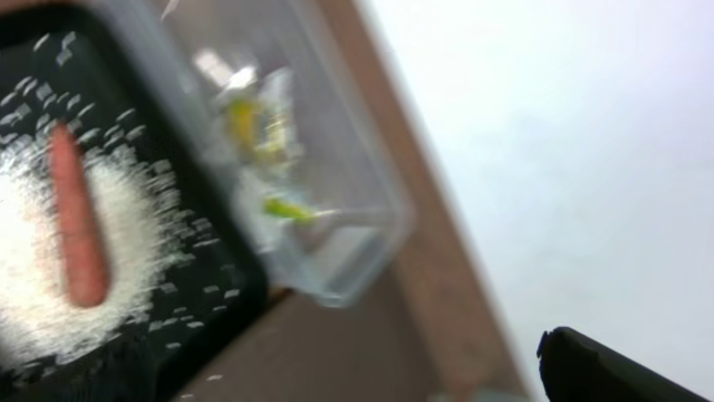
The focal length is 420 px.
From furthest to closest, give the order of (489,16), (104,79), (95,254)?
(489,16)
(104,79)
(95,254)

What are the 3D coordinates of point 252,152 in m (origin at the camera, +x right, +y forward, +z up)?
(-0.086, 0.341, 0.040)

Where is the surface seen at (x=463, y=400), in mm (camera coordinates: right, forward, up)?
(158, 628, -297)

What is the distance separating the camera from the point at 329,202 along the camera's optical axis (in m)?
0.461

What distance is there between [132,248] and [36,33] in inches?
6.58

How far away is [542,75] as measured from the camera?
1.553 ft

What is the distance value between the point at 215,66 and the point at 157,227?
0.160m

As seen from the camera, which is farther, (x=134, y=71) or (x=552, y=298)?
(x=552, y=298)

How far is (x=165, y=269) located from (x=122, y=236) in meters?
0.043

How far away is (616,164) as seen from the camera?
481 millimetres

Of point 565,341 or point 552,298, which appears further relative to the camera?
point 552,298

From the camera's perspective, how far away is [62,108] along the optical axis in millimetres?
299

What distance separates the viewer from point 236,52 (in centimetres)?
41.0

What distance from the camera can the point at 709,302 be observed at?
50.9cm

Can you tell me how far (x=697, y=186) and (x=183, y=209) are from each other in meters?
0.515

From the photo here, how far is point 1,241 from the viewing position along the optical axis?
10.55 inches

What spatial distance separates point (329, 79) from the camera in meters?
0.384

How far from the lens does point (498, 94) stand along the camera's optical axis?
512mm

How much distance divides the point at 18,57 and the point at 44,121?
1.79 inches

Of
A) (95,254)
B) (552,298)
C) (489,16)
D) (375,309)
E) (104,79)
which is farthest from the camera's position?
(552,298)

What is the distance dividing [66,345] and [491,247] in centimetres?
54.7

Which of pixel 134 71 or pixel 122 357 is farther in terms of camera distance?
pixel 134 71

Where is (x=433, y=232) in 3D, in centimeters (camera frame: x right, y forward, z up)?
(11.0, 61.7, -4.6)
